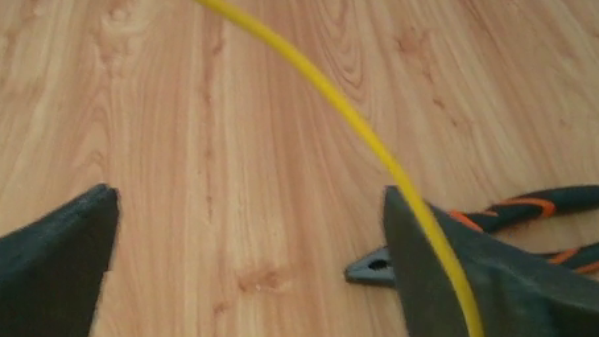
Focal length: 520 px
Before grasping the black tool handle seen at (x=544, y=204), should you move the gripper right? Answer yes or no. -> Yes.
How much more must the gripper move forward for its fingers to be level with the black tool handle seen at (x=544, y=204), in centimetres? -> About 10.0 centimetres.
